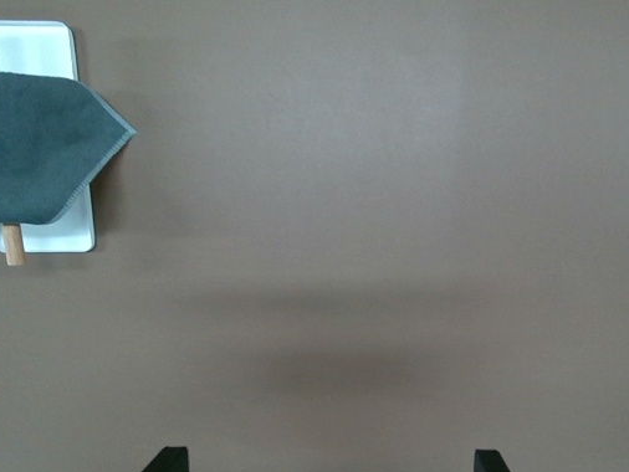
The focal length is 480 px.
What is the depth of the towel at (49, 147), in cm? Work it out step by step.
True size ~ 13.8 cm
Edge pixels: (49, 77), (49, 221)
Size in pixels = 221 - 77 = 144 px
Depth = focal length * true size / size in pixels = 480 * 13.8 / 144 = 46.0 cm
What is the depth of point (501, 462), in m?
0.138
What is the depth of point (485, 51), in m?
0.523
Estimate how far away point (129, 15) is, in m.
0.504
